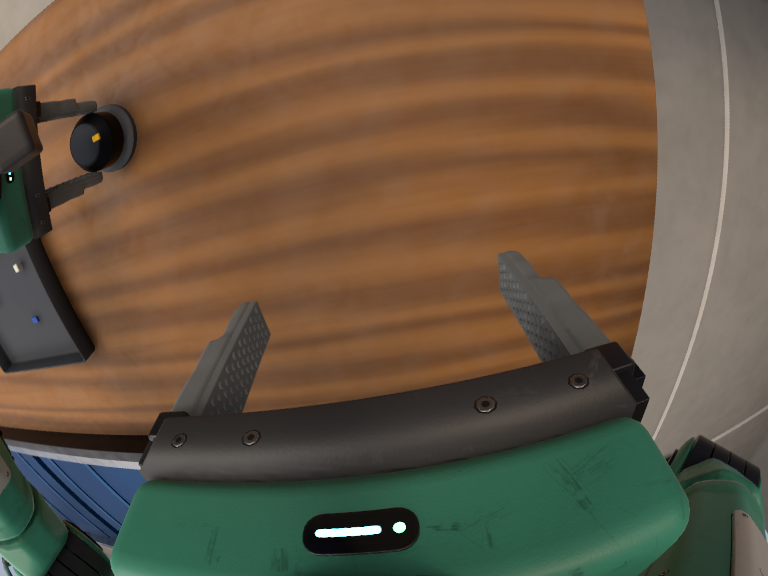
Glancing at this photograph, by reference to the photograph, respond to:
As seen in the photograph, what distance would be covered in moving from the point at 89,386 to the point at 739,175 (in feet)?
7.967

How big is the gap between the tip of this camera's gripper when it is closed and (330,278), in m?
0.192

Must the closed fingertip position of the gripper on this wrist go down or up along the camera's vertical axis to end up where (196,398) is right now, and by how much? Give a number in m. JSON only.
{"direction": "down", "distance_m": 0.033}

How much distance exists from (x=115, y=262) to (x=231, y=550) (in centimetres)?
39.9

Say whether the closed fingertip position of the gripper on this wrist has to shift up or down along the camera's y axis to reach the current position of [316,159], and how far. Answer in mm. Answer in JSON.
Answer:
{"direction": "up", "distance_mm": 113}

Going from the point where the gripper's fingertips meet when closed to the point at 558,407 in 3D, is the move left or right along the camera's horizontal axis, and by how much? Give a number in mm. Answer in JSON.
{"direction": "right", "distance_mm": 37}

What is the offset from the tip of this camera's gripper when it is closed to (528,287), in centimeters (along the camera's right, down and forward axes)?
(5.5, -0.4, -3.8)

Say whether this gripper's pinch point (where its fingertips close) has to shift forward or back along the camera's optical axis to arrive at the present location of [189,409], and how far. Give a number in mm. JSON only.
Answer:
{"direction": "back", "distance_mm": 63}

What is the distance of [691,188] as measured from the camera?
1188mm

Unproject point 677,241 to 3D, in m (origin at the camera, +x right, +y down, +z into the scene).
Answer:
(1.359, -0.215, 1.310)

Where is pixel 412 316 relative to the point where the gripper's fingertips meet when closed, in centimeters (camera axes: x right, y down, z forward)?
(3.2, 2.6, 20.8)

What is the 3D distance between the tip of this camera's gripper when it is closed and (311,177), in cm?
18.0

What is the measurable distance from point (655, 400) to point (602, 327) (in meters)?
2.165

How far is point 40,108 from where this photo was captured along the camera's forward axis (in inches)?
6.32

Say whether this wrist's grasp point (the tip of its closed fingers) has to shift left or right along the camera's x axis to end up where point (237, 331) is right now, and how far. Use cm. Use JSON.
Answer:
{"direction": "left", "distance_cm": 5.7}

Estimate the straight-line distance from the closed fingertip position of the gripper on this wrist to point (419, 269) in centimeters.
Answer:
18.8

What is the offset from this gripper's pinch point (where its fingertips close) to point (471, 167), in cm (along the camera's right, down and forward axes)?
(7.9, -10.9, 13.8)

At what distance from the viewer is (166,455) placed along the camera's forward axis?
70 millimetres

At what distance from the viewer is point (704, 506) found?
0.354ft

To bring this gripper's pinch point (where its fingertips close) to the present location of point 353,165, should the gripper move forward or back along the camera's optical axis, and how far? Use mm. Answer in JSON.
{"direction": "forward", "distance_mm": 135}
